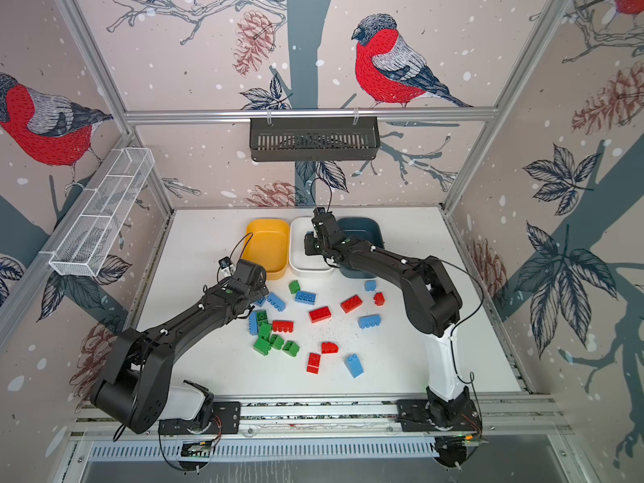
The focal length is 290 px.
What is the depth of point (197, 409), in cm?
62.9
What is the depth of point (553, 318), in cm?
75.6
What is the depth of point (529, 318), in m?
0.84
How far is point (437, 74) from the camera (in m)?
0.88
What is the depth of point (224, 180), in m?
1.18
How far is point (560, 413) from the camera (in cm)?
75.5
